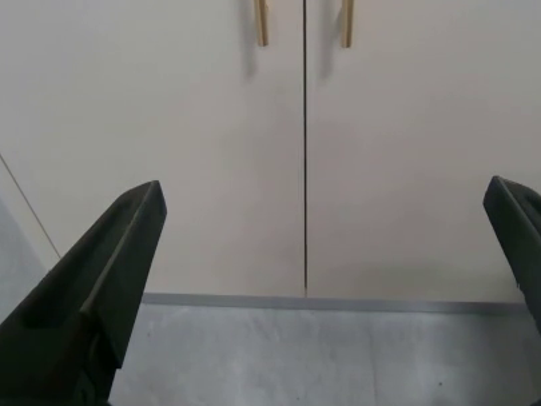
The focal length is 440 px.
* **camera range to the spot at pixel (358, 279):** 743 mm.
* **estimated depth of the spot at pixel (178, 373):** 809 mm.
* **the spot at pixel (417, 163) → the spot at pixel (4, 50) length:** 501 mm.
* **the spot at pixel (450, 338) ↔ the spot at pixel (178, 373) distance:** 526 mm.
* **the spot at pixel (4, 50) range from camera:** 499 mm.
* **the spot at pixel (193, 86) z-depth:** 515 mm.
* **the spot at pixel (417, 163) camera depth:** 568 mm.
